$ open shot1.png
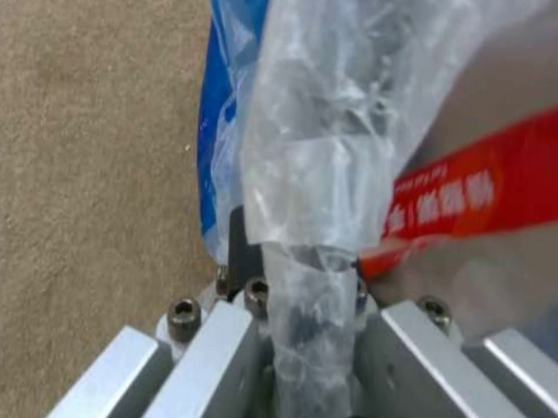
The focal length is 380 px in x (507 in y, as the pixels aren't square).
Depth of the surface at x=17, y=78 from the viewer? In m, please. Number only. 0.333
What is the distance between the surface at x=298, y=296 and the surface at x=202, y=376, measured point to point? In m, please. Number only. 0.028
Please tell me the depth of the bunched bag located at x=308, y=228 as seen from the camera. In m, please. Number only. 0.093
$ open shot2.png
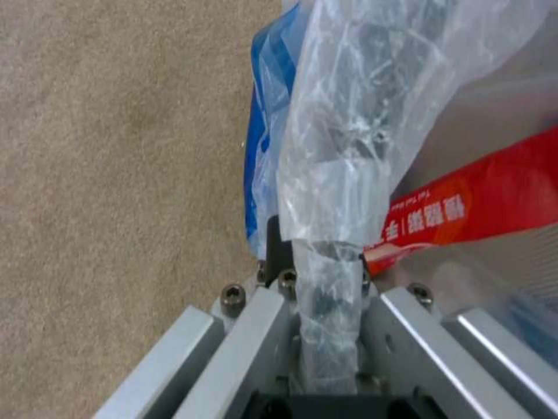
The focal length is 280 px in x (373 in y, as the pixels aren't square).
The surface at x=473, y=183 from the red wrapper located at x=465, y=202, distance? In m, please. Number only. 0.012
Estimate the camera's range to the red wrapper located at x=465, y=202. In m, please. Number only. 0.208
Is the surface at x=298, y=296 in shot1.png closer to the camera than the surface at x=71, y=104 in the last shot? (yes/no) Yes
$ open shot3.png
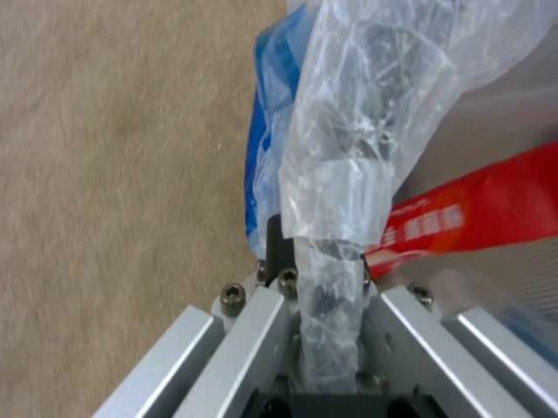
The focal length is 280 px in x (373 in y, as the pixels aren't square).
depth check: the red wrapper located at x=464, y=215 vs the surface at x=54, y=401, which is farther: surface at x=54, y=401
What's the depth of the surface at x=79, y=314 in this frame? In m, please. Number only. 0.373
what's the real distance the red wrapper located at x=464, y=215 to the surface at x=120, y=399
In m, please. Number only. 0.225
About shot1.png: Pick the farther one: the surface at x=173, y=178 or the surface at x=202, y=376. surface at x=173, y=178
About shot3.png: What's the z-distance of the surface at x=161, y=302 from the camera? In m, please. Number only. 0.393
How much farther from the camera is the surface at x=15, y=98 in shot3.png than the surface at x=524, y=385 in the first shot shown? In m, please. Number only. 0.341
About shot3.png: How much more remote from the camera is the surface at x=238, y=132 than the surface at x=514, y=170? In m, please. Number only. 0.272
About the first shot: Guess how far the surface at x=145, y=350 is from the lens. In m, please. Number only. 0.079
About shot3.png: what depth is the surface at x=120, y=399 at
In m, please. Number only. 0.061
